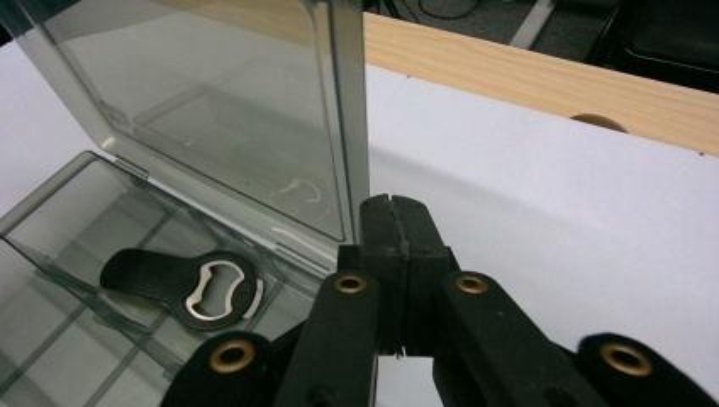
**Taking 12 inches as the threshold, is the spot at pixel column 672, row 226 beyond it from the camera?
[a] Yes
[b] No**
[b]

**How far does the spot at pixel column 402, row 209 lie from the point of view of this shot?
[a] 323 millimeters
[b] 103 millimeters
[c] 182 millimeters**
[b]

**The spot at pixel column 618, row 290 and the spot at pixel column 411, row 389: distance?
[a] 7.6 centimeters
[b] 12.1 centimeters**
[b]

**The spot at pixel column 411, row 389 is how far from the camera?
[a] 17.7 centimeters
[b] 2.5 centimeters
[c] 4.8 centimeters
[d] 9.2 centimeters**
[a]

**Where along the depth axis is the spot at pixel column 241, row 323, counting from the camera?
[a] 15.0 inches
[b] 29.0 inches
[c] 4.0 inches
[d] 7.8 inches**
[d]

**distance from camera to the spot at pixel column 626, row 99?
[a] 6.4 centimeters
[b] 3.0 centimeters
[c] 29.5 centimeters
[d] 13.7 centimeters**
[c]

